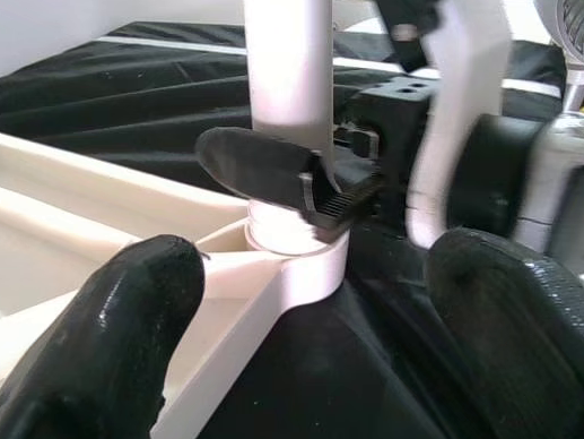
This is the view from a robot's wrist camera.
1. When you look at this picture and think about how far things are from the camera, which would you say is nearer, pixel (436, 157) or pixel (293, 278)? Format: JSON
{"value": "pixel (436, 157)"}
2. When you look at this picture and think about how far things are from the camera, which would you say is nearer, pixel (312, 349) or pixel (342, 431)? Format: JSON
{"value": "pixel (342, 431)"}
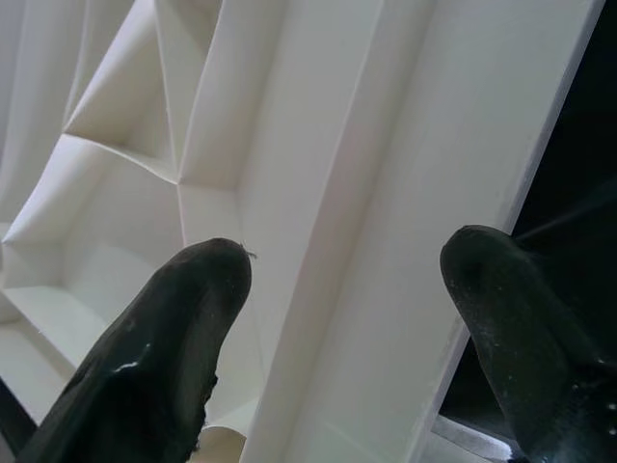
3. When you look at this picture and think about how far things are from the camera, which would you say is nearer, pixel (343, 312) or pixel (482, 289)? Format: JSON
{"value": "pixel (482, 289)"}
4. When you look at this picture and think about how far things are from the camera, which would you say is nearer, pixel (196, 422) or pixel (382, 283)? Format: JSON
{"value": "pixel (196, 422)"}
